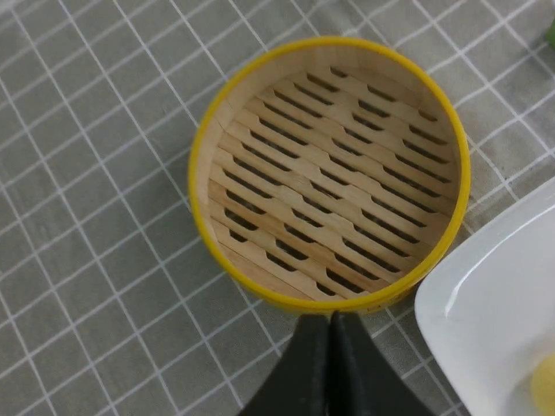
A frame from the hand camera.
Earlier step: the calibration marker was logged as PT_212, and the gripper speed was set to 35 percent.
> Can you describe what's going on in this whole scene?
An empty round basket with a slatted base sits on a surface with a grid of grey tiles and pale lines. Part of a white dish with something yellow on it shows at the lower right, and a bit of something green peeks in at the upper right. A dark, blurry gripper reaches in from the bottom edge.
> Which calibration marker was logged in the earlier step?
The calibration marker was logged as PT_212.
> closest to cam between the point at (x=7, y=378) and the point at (x=554, y=194)? Tell me briefly.
Going with the point at (x=554, y=194).
> How far is it from the point at (x=554, y=194) over to the plate at (x=499, y=266)? Tell me briefly.
roughly 7.2cm
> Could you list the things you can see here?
I can see a round slatted basket with a yellow rim, part of a white dish holding something yellow, a bit of something green, and a dark gripper on a grey tiled surface.
> The point at (x=461, y=315) is how far from the camera? Answer in a sentence.
I'd estimate 40.7cm.
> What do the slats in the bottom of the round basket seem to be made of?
Bamboo or light wood
